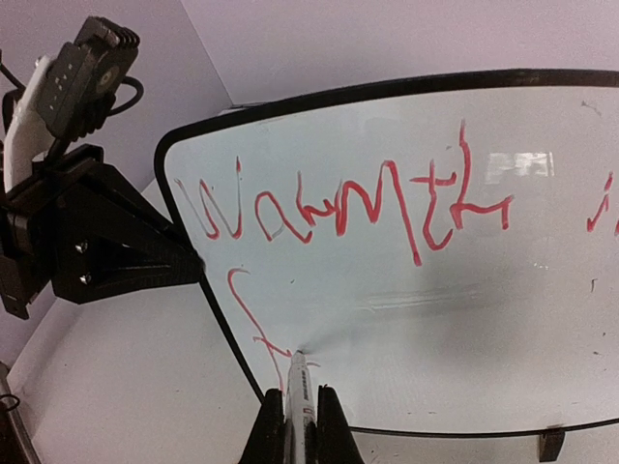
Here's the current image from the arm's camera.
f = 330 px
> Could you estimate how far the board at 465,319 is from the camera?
around 13.3 cm
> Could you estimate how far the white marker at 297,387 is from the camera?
around 11.1 cm
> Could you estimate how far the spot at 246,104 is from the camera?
around 73.4 cm
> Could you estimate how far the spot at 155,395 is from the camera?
around 28.8 cm
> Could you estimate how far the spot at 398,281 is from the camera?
around 13.4 cm
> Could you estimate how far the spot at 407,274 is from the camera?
around 13.1 cm
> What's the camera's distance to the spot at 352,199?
around 12.3 cm
